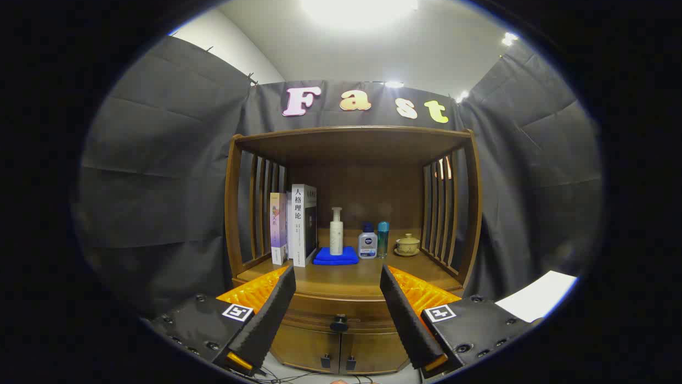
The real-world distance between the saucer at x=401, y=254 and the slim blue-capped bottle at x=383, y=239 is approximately 9.3 centimeters.
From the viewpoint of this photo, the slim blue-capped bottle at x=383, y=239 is 54.7 centimeters away.
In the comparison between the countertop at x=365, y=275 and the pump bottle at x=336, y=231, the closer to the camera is the countertop.
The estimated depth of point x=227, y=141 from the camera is 93.0 centimeters.
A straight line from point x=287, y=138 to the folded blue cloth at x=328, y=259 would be 39.1 centimeters long.
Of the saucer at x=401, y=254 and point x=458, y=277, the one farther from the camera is the saucer at x=401, y=254.
